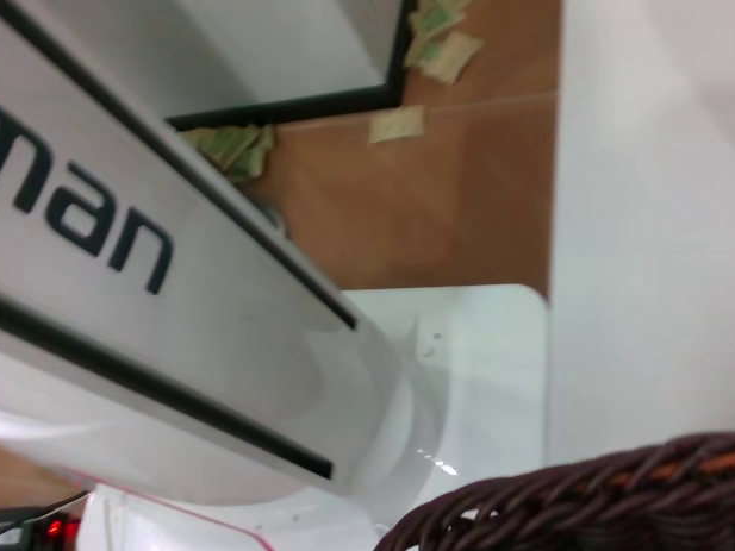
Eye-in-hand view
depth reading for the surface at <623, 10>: 0.35 m
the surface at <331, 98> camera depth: 1.52 m
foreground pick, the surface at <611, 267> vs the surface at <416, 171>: the surface at <611, 267>
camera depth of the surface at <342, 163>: 1.49 m
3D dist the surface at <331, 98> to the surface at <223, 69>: 0.23 m
